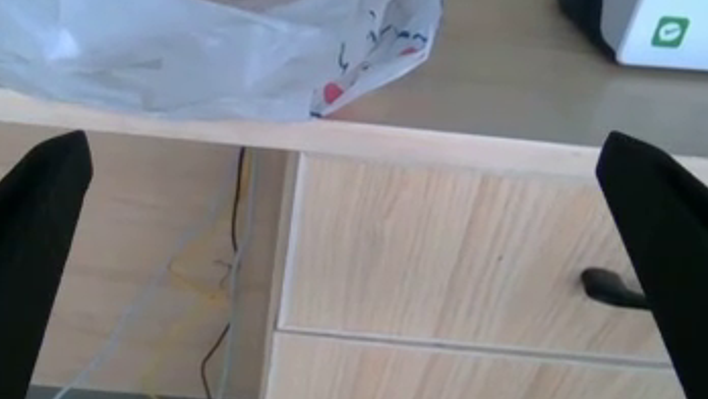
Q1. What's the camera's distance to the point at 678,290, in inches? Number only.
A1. 4.2

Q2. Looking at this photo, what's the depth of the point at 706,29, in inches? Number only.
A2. 15.1

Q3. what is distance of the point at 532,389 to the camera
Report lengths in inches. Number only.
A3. 18.1

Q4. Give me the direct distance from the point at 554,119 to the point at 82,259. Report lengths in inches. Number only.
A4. 31.6

